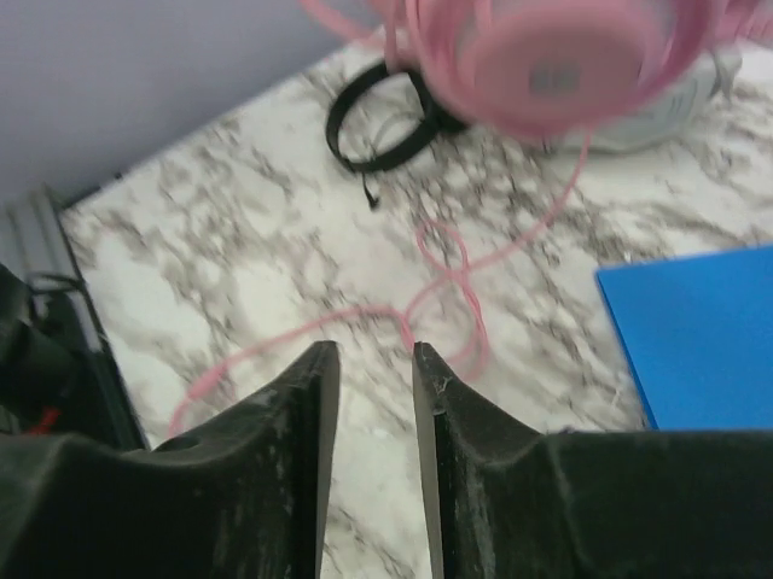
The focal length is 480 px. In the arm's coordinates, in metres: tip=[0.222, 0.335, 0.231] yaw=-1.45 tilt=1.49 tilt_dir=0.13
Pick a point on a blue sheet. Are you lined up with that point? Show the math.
Blue sheet: pixel (693, 319)
Going straight down, the gripper lands at: (437, 498)
Offset right in the image ≈ 0.198 m
Offset up in the image ≈ 0.111 m
Image right, in the arm's axes = (cos(yaw), sin(yaw)) = (cos(-1.45), sin(-1.45)) = (0.121, -0.993)
Image up, in the arm's axes = (-sin(yaw), cos(yaw)) = (0.993, 0.121)
Move = offset right × image right + offset up × image up = 0.198 × (0.121, -0.993) + 0.111 × (0.993, 0.121) = (0.134, -0.183) m
Goal = tip + move = (0.222, 0.335) + (0.134, -0.183) = (0.356, 0.152) m
Length of the move = √(0.134² + (-0.183)²) = 0.227 m
Lined up (within 0.02 m)? 0.227 ≥ 0.02, so no
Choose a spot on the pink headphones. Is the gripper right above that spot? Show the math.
Pink headphones: pixel (533, 69)
Going straight down, the gripper lands at: (437, 498)
Offset right in the image ≈ 0.064 m
Offset up in the image ≈ 0.085 m
Image right, in the arm's axes = (cos(yaw), sin(yaw)) = (cos(-1.45), sin(-1.45)) = (0.121, -0.993)
Image up, in the arm's axes = (-sin(yaw), cos(yaw)) = (0.993, 0.121)
Move = offset right × image right + offset up × image up = 0.064 × (0.121, -0.993) + 0.085 × (0.993, 0.121) = (0.092, -0.053) m
Goal = tip + move = (0.222, 0.335) + (0.092, -0.053) = (0.314, 0.282) m
Length of the move = √(0.092² + (-0.053)²) = 0.106 m
Lined up (within 0.02 m)? 0.106 ≥ 0.02, so no
